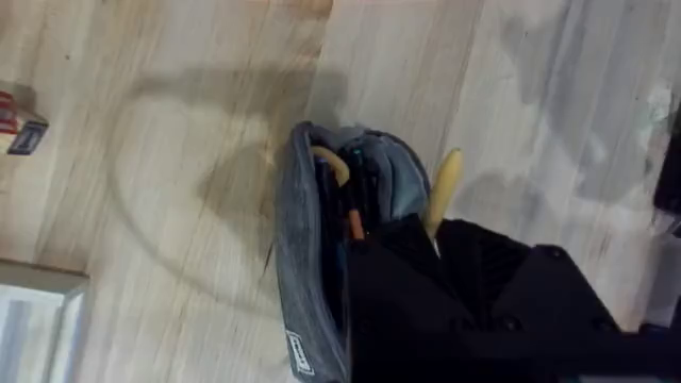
As the crow flies, the spot at (x=38, y=117) to the open bag located at (x=303, y=255) is 24 cm.
The estimated distance from the spot at (x=165, y=209) to the spot at (x=661, y=105) is 50 cm.
From where the picture was taken, the spot at (x=661, y=105) is about 41 cm away.
Checking the spot at (x=263, y=117) against the open bag located at (x=303, y=255), the one with less depth is the open bag located at (x=303, y=255).
Weighing the spot at (x=61, y=86) against the spot at (x=534, y=33) for camera distance, the nearer is the spot at (x=61, y=86).
Straight-line distance, the spot at (x=394, y=79) to the spot at (x=534, y=33): 15 cm.
